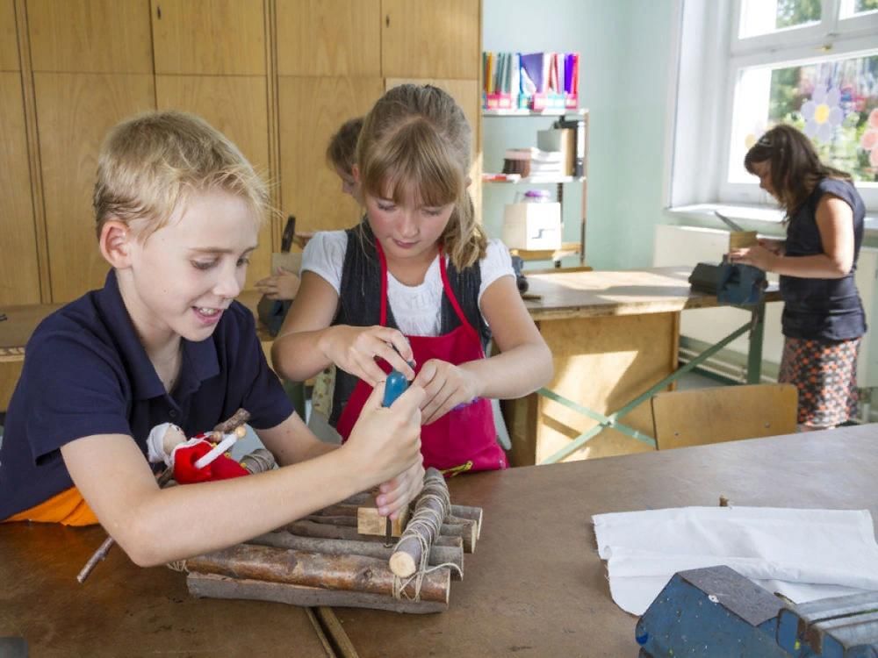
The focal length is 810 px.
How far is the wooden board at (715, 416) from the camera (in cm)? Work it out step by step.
Endpoints: (653, 421), (797, 406)
Actual size ≈ 37.2 cm
Apparent size = √((797 - 653)² + (421 - 406)²) = 145 px
Distance = focal length × actual size / apparent size = 810 × 37.2 / 145 = 207.8 cm
